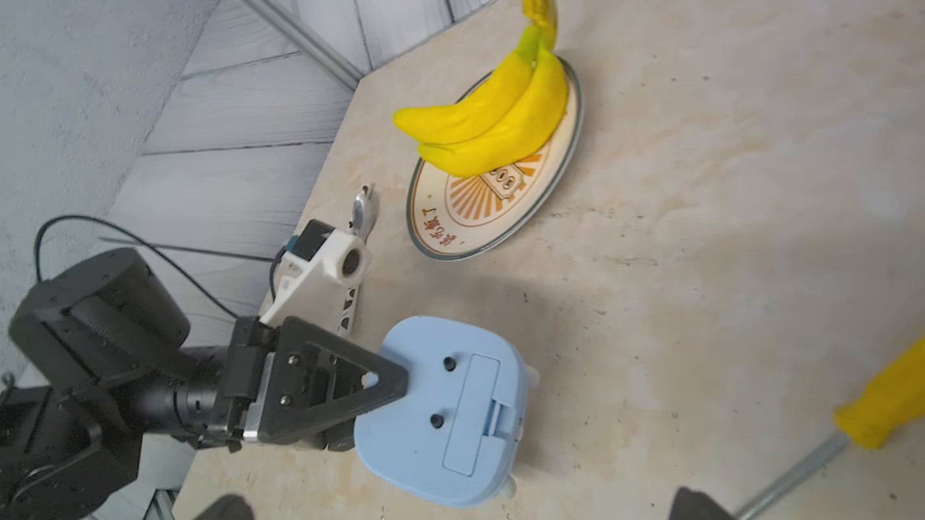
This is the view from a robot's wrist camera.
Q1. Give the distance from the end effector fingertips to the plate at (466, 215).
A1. 0.310 meters

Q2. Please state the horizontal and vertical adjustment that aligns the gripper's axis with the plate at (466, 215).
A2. left: 0.002 meters / down: 0.062 meters

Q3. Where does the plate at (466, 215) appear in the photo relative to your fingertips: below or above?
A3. above

